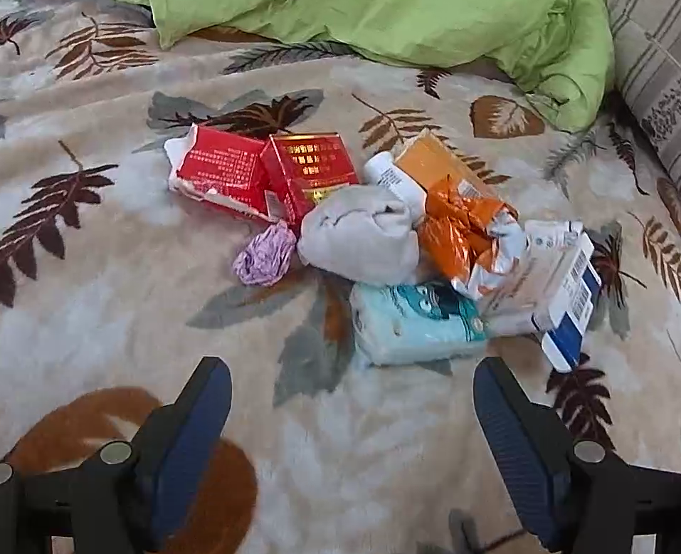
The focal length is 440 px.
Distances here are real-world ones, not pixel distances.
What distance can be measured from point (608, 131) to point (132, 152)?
27.97 inches

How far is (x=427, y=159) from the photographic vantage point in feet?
1.057

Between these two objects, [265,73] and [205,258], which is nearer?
[205,258]

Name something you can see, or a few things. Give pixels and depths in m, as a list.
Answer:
- leaf-print blanket [1, 218]: 0.213 m

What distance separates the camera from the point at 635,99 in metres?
0.550

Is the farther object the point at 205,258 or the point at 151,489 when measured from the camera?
the point at 205,258

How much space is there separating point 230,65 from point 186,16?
0.264 feet

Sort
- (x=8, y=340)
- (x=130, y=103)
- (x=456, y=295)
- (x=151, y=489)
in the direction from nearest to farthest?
1. (x=151, y=489)
2. (x=8, y=340)
3. (x=456, y=295)
4. (x=130, y=103)

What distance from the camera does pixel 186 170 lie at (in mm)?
263

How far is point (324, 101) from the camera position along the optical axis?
39.4 centimetres

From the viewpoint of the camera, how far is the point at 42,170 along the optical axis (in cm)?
24.4

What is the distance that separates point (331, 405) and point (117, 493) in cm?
15.8

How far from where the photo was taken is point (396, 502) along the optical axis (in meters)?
0.190

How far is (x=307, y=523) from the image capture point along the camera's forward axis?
0.570ft

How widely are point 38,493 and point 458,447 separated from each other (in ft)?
0.663

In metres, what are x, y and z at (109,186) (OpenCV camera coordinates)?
(-0.147, -0.055, 0.247)

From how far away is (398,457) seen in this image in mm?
206

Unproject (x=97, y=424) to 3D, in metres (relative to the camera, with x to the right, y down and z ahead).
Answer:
(-0.112, 0.069, 0.173)
